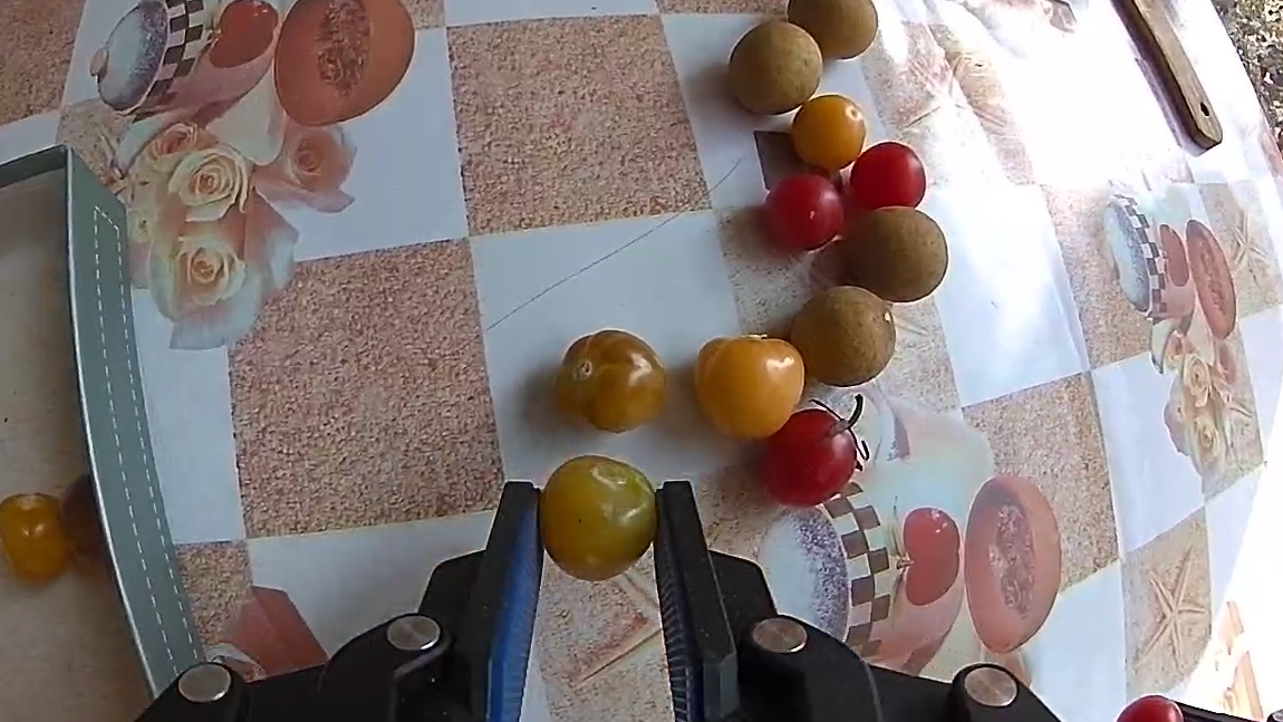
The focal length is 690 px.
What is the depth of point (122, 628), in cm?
12.6
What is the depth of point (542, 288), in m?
0.167
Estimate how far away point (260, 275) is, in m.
0.157
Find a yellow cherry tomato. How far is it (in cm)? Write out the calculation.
Position in the image: (614, 382)
Edges: (564, 356), (661, 404)
Apparent size = √((661 - 564)² + (404 - 356)²) = 108 px
Physical size ≈ 2.4 cm
Depth = focal length × physical size / apparent size = 690 × 2.4 / 108 = 15.3 cm
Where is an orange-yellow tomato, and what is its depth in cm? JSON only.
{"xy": [31, 532], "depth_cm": 11.3}
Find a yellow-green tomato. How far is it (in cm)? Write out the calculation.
Position in the image: (595, 512)
Edges: (597, 455), (597, 579)
Apparent size = 579 - 455 = 124 px
Physical size ≈ 2.2 cm
Depth = focal length × physical size / apparent size = 690 × 2.2 / 124 = 12.2 cm
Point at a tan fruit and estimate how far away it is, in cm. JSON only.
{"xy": [843, 336], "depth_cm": 15.2}
